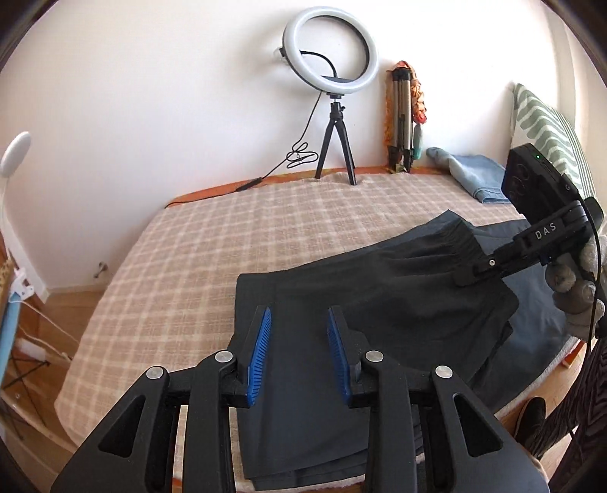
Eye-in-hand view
The camera depth at the surface at (232, 142) is 56 cm.
The camera depth at the surface at (268, 210) is 45 cm.
The camera depth at the surface at (102, 211) is 61 cm.
